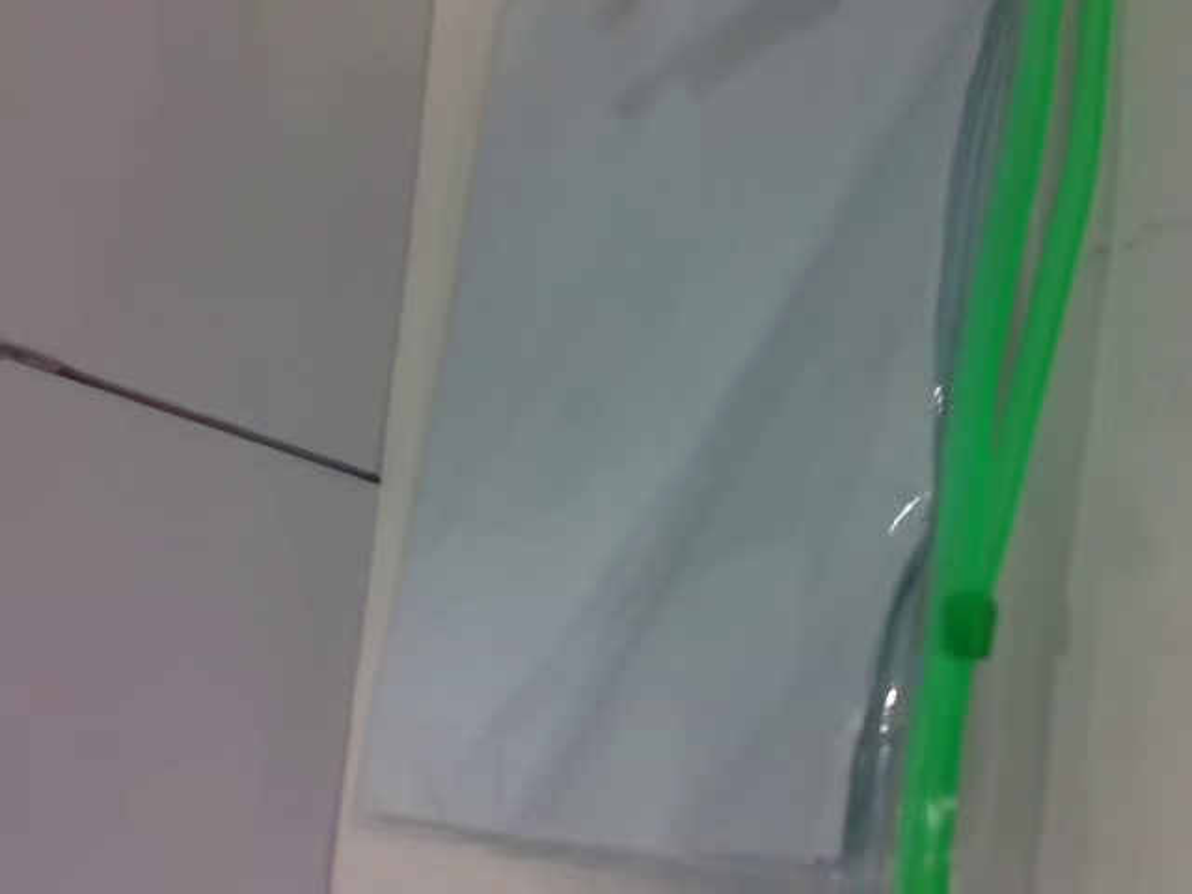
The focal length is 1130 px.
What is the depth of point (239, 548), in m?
0.379
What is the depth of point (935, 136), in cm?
30.0
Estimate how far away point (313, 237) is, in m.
0.431
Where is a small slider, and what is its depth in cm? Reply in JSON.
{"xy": [961, 626], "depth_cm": 25.0}
